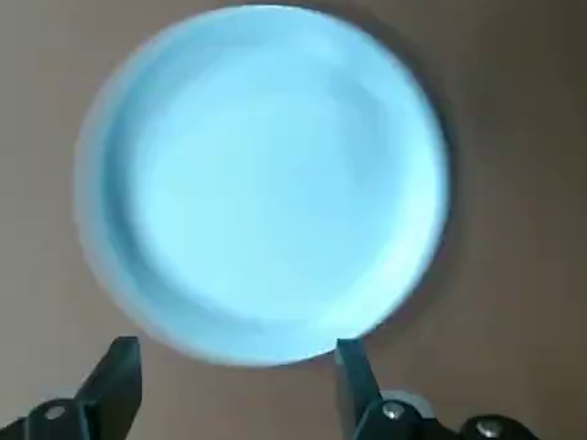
Compute the left/right, up/down and forward/back components of the move to the blue plate near (264, 184), in the hand frame. Answer: 0.6cm right, 3.8cm up, 12.3cm forward
